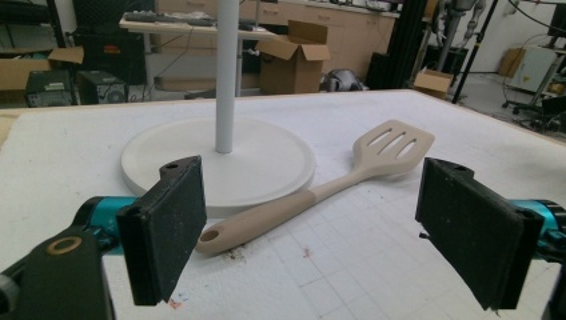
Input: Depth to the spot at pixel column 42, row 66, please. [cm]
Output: 187.5 cm, roughly.
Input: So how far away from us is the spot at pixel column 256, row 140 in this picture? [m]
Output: Roughly 0.357 m from the viewpoint.
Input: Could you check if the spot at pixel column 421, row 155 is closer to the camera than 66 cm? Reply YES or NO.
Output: YES.
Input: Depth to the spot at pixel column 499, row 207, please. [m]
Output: Somewhere near 0.065 m.
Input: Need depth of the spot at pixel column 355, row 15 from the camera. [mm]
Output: It's 2935 mm away.
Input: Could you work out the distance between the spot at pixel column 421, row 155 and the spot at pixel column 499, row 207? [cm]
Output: That's roughly 29.1 cm.
